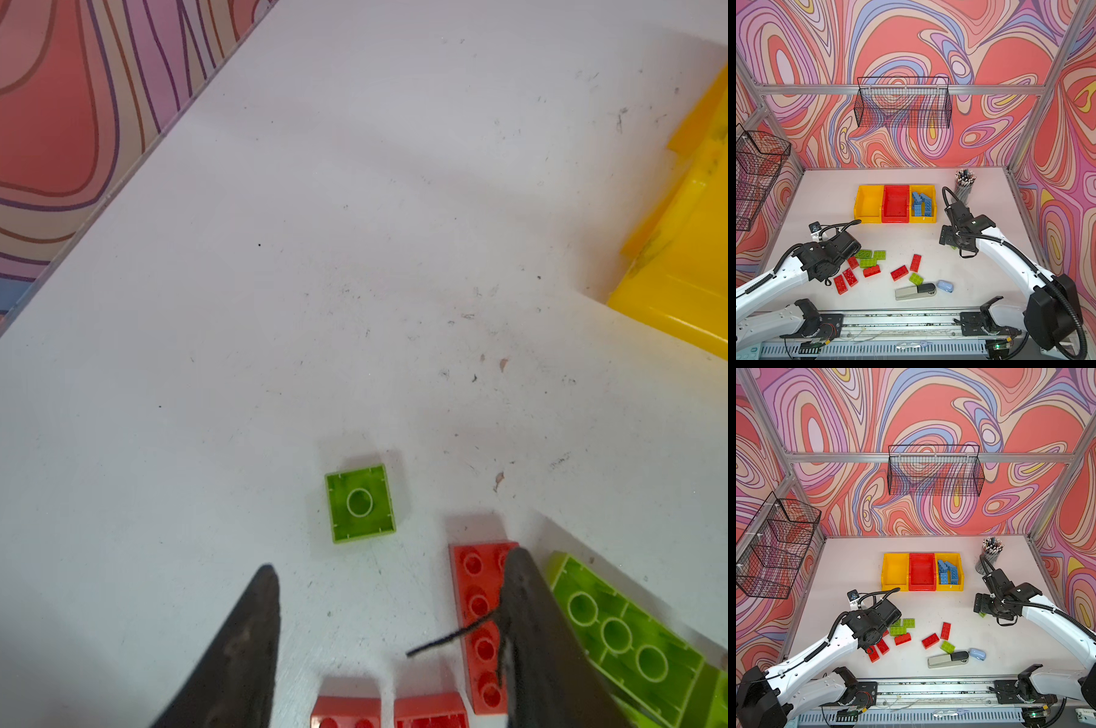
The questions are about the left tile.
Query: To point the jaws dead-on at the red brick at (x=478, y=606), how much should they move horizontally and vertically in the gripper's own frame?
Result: Move the gripper 2.3in right and 3.7in down.
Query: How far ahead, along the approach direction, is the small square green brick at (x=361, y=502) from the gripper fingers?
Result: I'd say 3.7in.
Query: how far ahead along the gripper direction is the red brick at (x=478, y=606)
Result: It's 2.3in.
